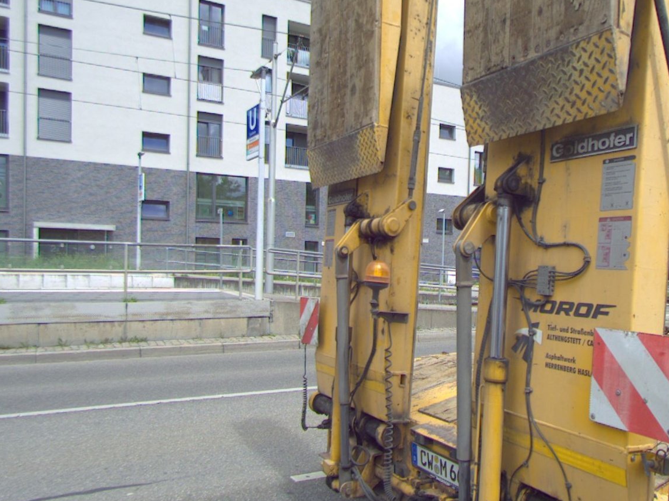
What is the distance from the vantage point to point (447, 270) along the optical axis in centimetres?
213

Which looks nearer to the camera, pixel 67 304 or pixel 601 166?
pixel 601 166

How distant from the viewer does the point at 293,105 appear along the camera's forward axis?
11.5 ft

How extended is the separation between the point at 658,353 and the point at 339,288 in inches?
86.6

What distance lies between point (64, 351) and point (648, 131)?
28.2 feet

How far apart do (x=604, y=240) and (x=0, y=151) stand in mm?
31419

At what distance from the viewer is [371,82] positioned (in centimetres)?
290

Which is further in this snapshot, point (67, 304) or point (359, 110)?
point (67, 304)

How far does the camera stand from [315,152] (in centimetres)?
331

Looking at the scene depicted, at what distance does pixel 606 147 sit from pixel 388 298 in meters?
1.45

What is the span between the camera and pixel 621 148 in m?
1.67

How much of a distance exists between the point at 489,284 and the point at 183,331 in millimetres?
8428

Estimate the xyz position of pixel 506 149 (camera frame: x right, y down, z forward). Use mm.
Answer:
(627, -354, 2074)

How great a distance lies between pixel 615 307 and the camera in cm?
166

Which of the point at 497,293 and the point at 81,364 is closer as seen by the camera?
the point at 497,293

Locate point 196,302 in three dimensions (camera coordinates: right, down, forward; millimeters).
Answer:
(-2303, 852, 9949)

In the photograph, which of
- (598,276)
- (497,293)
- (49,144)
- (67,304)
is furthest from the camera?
(49,144)

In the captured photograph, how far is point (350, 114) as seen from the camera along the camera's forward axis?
2.89m

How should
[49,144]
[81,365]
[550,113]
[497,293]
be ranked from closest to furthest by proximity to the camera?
[550,113] → [497,293] → [81,365] → [49,144]

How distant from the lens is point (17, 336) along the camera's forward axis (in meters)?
8.78

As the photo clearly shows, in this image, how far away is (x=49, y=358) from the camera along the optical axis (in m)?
8.27

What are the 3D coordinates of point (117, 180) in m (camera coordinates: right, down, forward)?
(-10.88, -3.38, 30.23)

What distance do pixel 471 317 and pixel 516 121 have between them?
0.72 m
